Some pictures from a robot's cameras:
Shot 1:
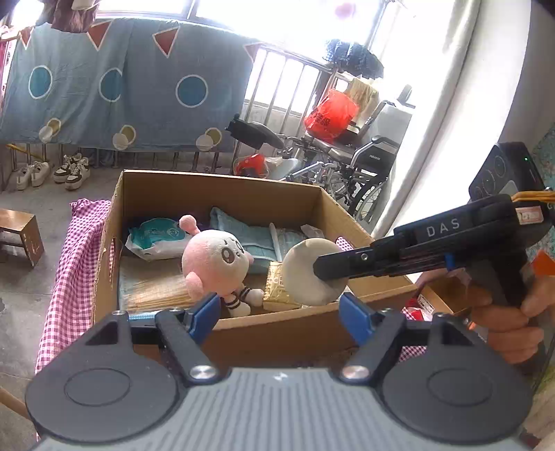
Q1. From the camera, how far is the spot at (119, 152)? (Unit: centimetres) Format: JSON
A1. {"value_cm": 149.7}

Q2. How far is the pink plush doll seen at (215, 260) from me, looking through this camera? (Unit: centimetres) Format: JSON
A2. {"value_cm": 30.0}

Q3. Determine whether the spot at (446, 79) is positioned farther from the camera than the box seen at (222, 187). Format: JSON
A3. {"value": true}

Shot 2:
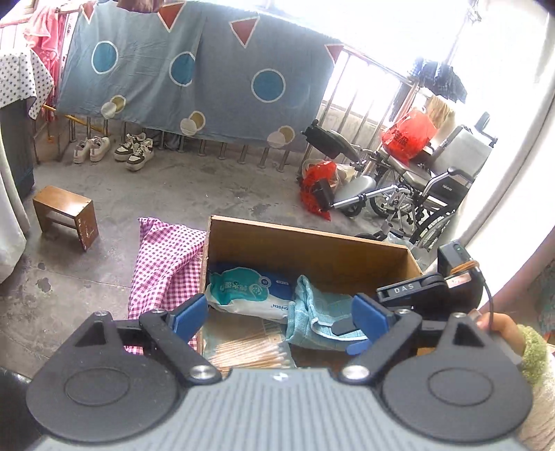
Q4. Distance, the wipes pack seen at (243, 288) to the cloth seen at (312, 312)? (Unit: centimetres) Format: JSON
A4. {"value_cm": 10.6}

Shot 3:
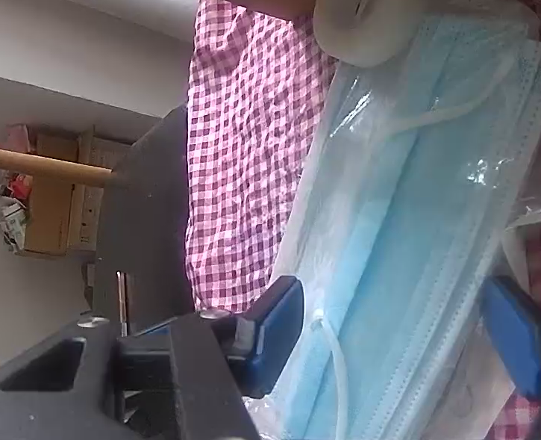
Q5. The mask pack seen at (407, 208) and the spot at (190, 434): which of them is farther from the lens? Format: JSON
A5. {"value": "mask pack seen at (407, 208)"}

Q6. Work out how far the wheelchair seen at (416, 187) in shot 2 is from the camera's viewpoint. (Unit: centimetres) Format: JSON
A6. {"value_cm": 112.3}

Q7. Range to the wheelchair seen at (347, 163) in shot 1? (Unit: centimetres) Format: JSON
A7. {"value_cm": 126.0}

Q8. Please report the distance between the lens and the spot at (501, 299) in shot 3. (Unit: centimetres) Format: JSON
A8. {"value_cm": 12.1}

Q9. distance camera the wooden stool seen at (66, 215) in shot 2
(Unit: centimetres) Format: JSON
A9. {"value_cm": 74.8}

